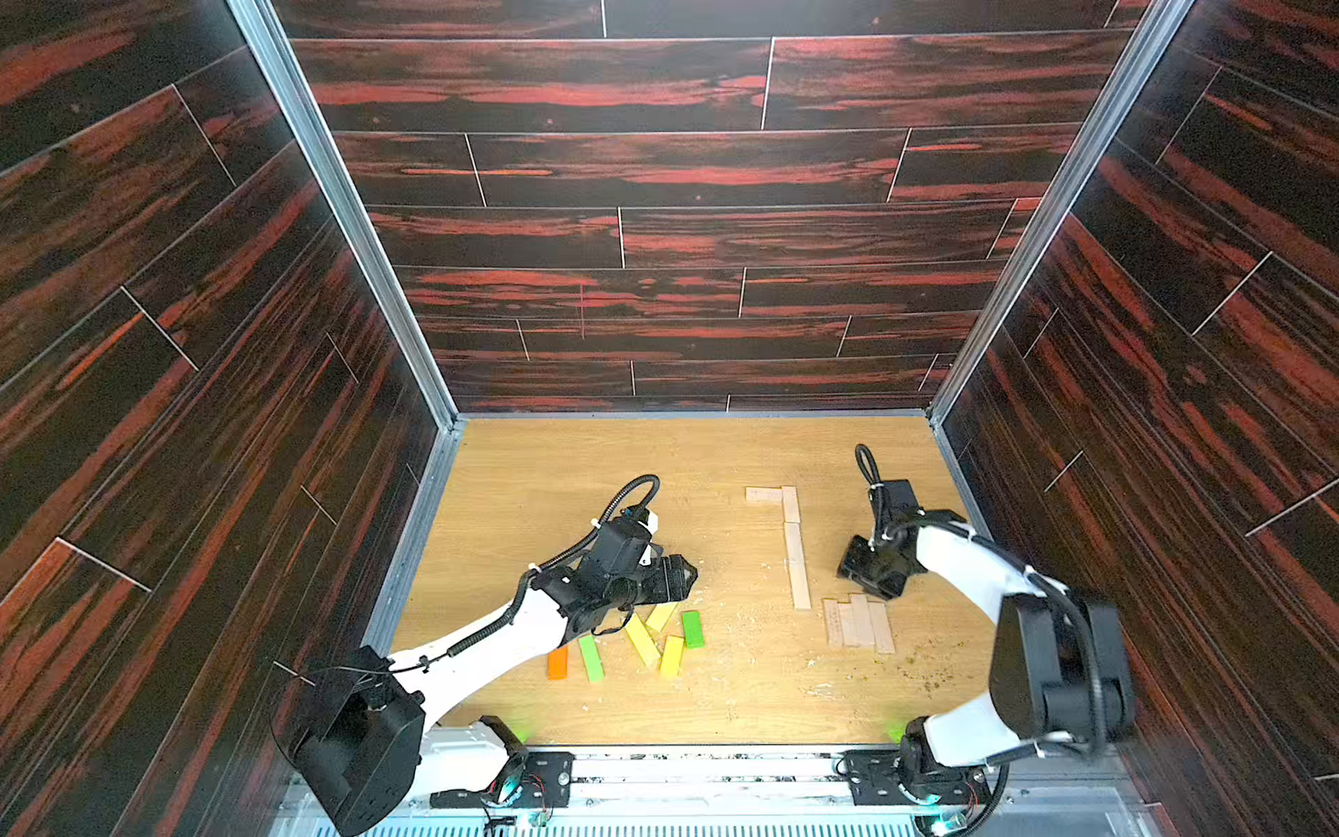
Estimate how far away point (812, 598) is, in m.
0.917
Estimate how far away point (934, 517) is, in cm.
67.0
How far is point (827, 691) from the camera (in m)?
0.831
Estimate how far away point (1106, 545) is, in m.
0.774
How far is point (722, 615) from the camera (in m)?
0.910
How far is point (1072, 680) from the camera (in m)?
0.455
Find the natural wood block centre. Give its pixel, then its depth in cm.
(796, 554), 98.1 cm
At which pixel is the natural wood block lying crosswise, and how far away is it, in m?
(766, 494), 1.067 m
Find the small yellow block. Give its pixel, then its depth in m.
(671, 660), 0.851 m
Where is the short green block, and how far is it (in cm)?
(692, 619), 90.0 cm
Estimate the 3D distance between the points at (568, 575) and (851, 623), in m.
0.537
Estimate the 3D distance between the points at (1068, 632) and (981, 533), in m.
0.635
